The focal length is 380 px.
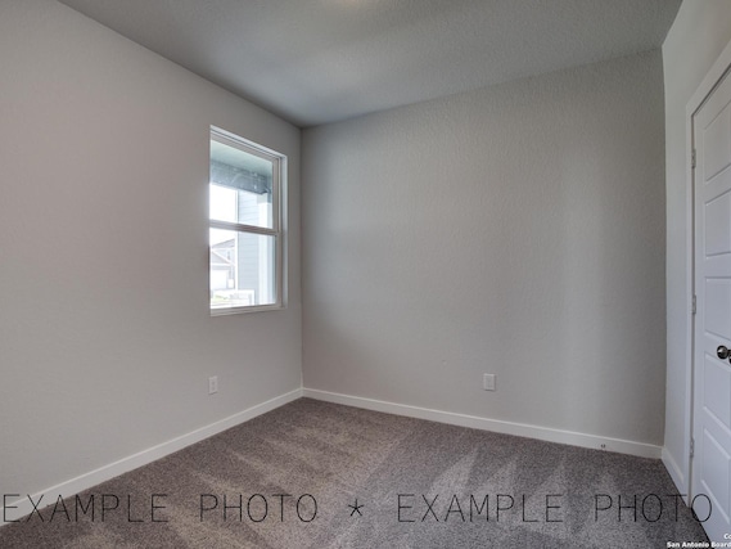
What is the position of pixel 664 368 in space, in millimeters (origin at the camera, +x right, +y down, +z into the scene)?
(1849, 581, 2321)

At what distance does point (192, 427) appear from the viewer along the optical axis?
2.63 meters

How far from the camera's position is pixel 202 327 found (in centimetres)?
271

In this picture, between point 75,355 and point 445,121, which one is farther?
point 445,121

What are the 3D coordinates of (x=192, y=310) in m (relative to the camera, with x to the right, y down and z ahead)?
(-1.21, 0.25, 2.64)

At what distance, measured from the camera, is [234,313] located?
2.97 metres

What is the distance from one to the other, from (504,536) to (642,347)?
1514 mm

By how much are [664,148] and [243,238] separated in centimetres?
301

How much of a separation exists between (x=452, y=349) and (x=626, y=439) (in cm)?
123

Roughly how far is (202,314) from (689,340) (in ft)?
9.59

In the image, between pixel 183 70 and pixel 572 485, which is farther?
pixel 183 70

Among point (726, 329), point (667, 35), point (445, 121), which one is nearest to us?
point (726, 329)

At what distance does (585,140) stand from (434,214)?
1.13m

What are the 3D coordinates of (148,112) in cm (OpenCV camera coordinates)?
(-136, -101, 237)

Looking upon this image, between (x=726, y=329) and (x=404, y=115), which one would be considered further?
(x=404, y=115)

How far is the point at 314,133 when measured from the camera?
360 centimetres

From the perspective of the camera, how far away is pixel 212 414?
278cm

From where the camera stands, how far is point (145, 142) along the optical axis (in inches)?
92.7

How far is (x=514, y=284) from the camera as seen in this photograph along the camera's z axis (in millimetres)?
2753

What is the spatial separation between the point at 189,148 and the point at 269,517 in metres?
2.31

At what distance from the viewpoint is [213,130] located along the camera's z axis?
9.32 feet

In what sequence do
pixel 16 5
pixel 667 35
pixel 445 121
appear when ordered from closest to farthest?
pixel 16 5
pixel 667 35
pixel 445 121

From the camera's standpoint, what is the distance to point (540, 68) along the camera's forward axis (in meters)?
2.58
